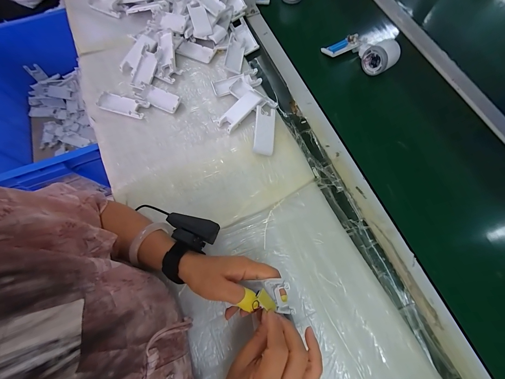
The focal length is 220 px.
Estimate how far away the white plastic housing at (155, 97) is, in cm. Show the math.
Edges: (136, 93), (176, 110)
Real span: about 9.1 cm
Span in pixels = sqrt((176 - 136)^2 + (110 - 93)^2) = 43 px
Depth = focal length * real span / span in pixels = 220 * 9.1 / 43 = 46.6 cm
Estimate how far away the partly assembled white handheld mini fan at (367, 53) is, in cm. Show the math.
Edges: (320, 49), (398, 60)
Real span: about 17.9 cm
Span in pixels = sqrt((398 - 320)^2 + (60 - 49)^2) = 79 px
Depth = focal length * real span / span in pixels = 220 * 17.9 / 79 = 49.8 cm
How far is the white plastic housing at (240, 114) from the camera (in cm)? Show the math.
Edges: (219, 126), (257, 91)
Real span: about 10.5 cm
Span in pixels = sqrt((257 - 219)^2 + (126 - 91)^2) = 52 px
Depth = focal length * real span / span in pixels = 220 * 10.5 / 52 = 44.4 cm
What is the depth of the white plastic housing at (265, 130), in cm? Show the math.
Edges: (267, 104), (263, 155)
Real span: about 9.9 cm
Span in pixels = sqrt((267 - 263)^2 + (155 - 104)^2) = 51 px
Depth = focal length * real span / span in pixels = 220 * 9.9 / 51 = 42.7 cm
